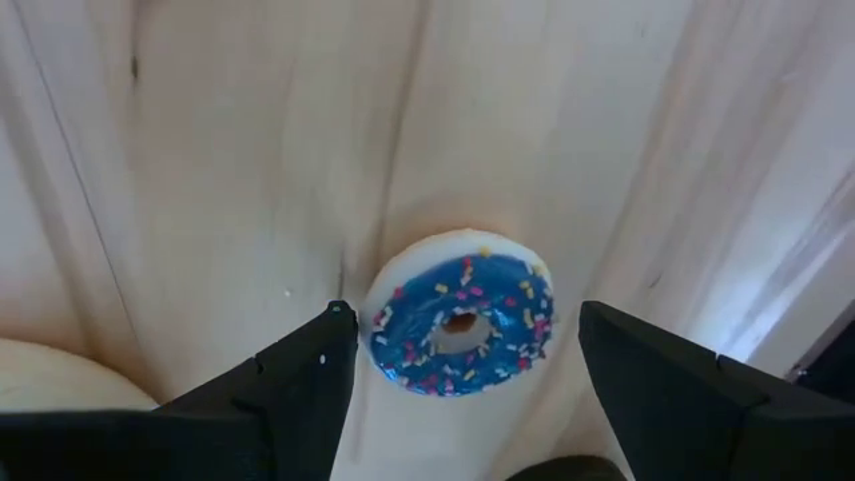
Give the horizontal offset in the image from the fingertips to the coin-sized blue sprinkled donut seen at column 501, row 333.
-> right 0.7 centimeters
